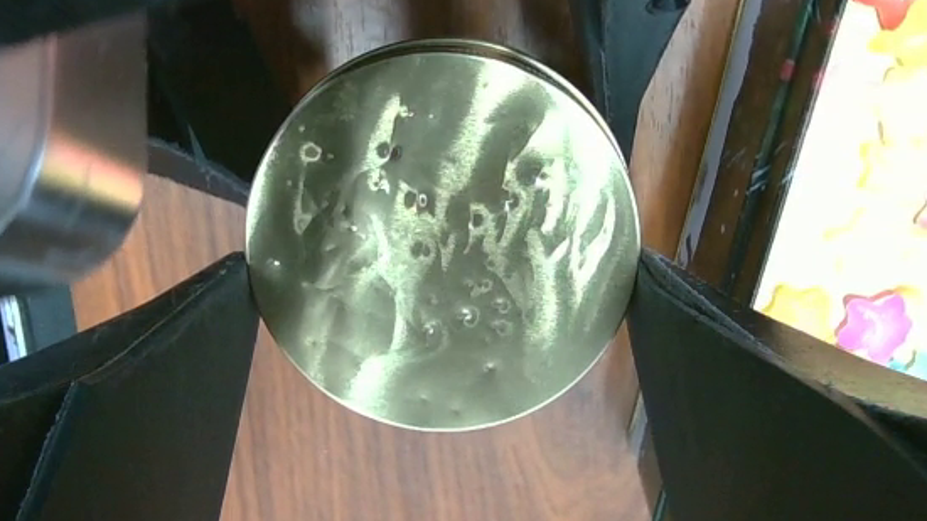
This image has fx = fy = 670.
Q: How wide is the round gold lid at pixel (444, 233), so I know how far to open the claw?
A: It's about 7.9 centimeters across.
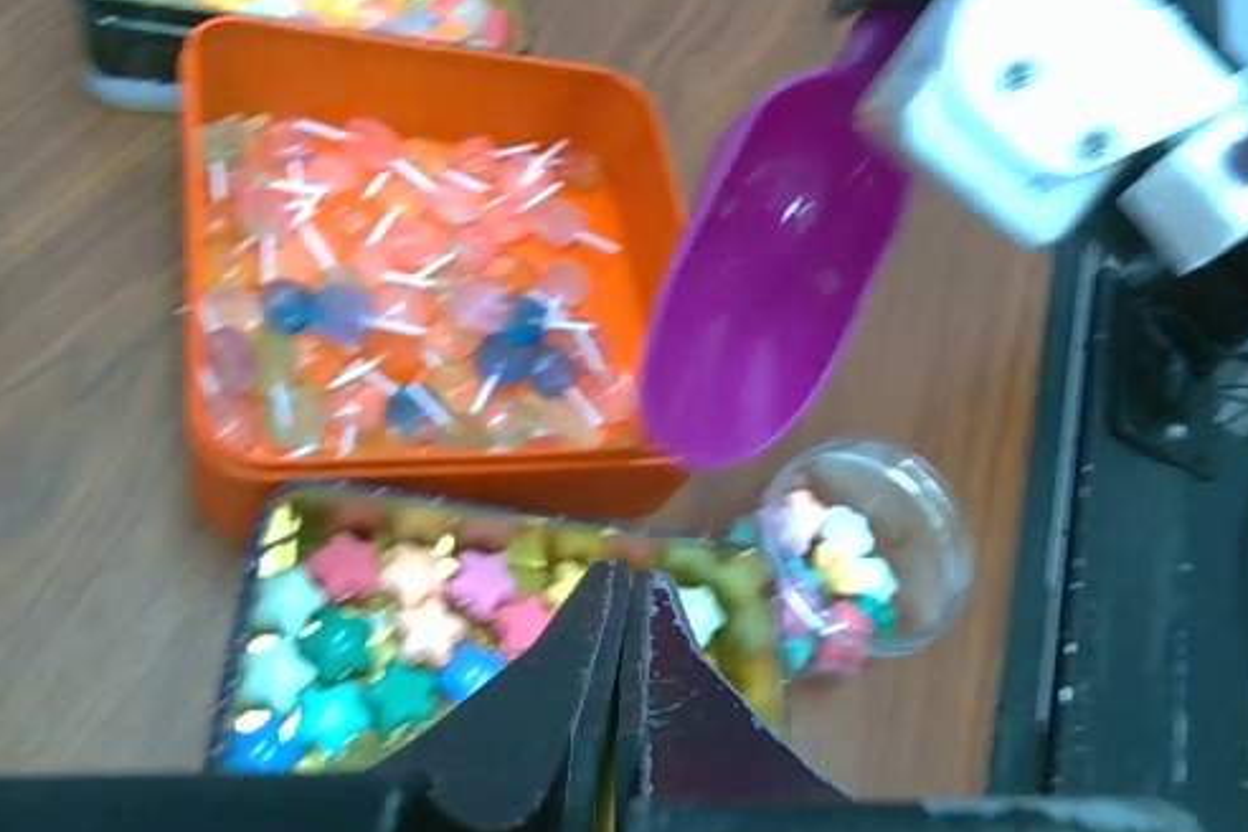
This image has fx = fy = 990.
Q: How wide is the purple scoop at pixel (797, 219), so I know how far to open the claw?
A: It's about 5.7 centimeters across.
